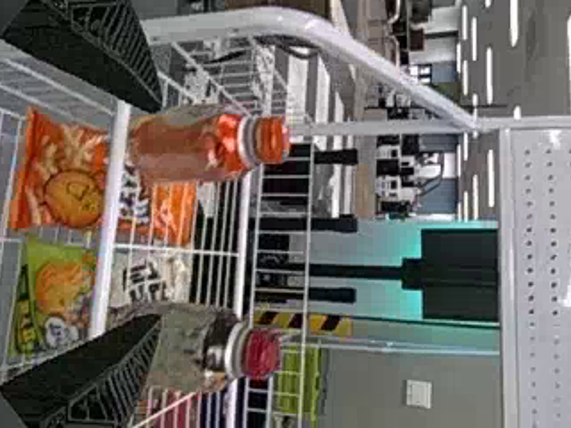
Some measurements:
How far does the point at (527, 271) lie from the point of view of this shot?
Approximately 433 mm.

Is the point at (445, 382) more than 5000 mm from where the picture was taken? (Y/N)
N.

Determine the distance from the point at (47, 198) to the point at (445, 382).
Approximately 1955 mm.

